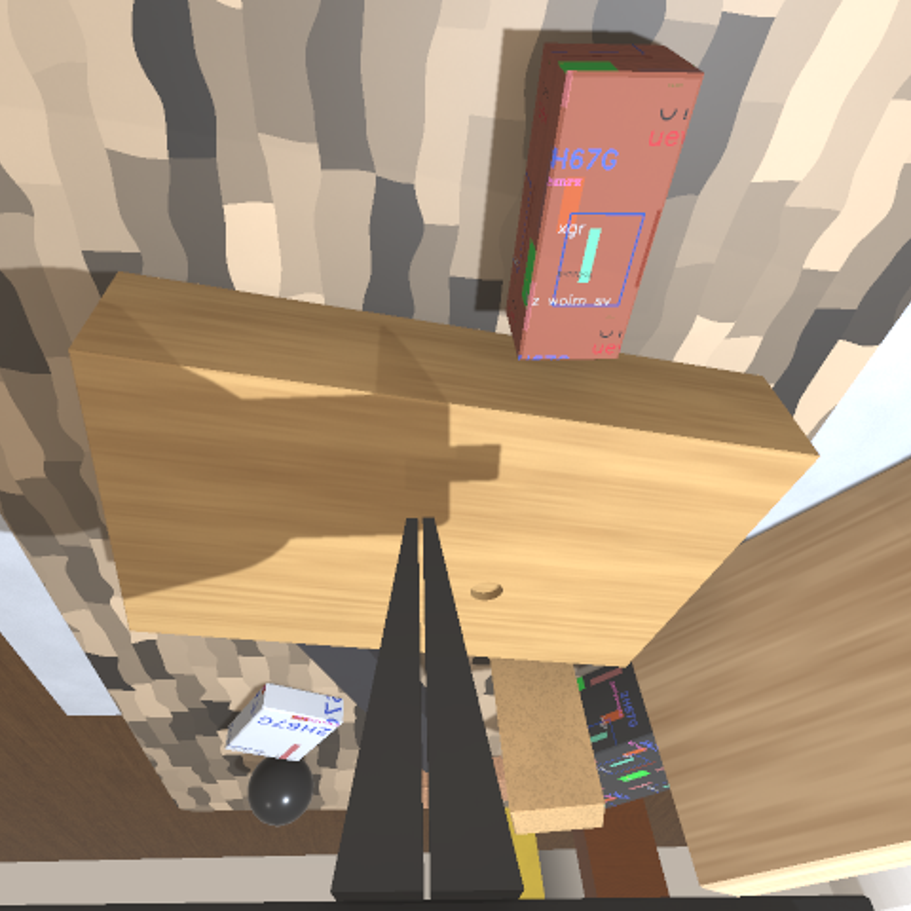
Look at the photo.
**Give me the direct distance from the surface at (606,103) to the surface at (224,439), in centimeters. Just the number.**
12

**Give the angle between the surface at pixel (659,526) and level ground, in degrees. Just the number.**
0

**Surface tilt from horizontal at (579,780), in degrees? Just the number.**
90

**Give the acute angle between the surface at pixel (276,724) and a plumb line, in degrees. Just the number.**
90

